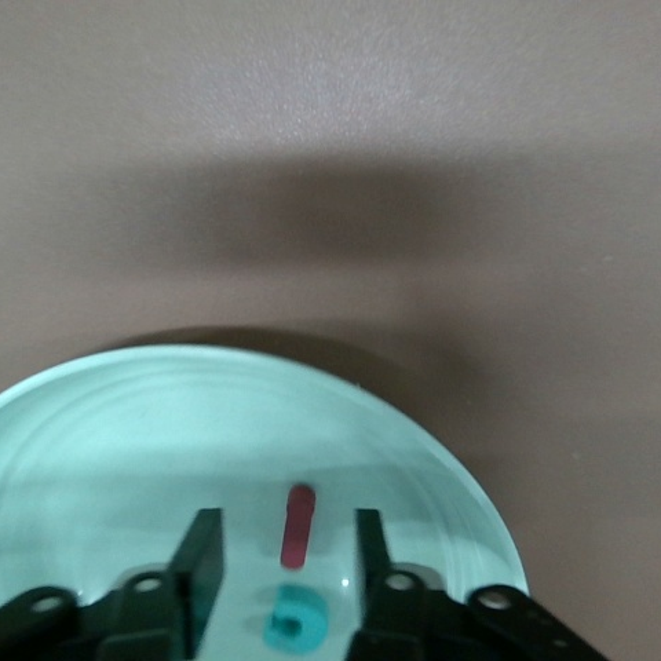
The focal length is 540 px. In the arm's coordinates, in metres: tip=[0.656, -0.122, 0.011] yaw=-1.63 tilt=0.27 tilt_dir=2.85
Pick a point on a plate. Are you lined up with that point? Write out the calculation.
Plate: pixel (73, 482)
Spot straight below the gripper: (290, 523)
Error right in the picture ≈ -0.072 m
Error up in the picture ≈ 0.012 m
Picture right, in the arm's axes = (cos(yaw), sin(yaw)) = (cos(-1.63), sin(-1.63)) = (-0.059, -0.998)
Picture up, in the arm's axes = (-sin(yaw), cos(yaw)) = (0.998, -0.059)
Move = error right × picture right + error up × picture up = -0.072 × (-0.059, -0.998) + 0.012 × (0.998, -0.059) = (0.016, 0.071) m
Goal = tip + move = (0.656, -0.122) + (0.016, 0.071) = (0.672, -0.051) m
Length of the move = √(0.016² + 0.071²) = 0.073 m
Lined up (within 0.02 m)? 0.073 ≥ 0.02, so no
